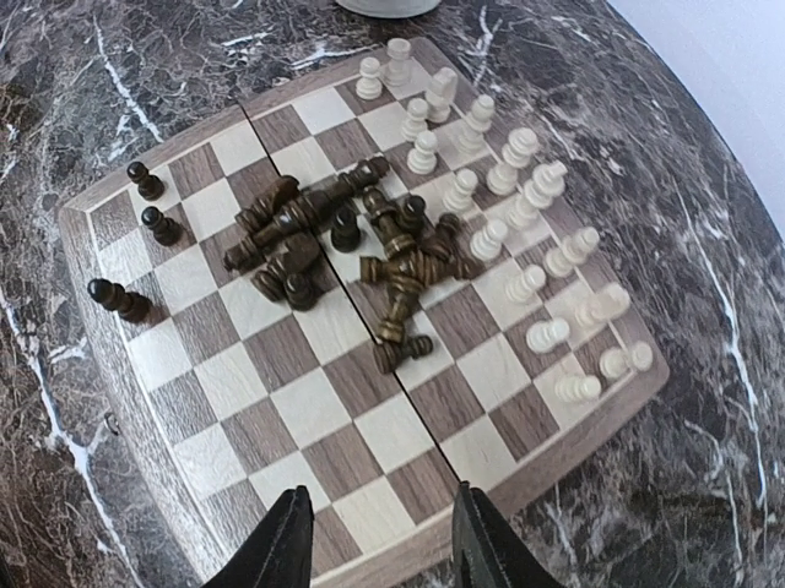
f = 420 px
lateral correction for the board at (247, 398):
left
finger alignment to the marble at (675, 505):
right 19.7 cm; down 13.1 cm
the marble at (675, 505) forward offset from the gripper tips along the tool axis:
6.8 cm
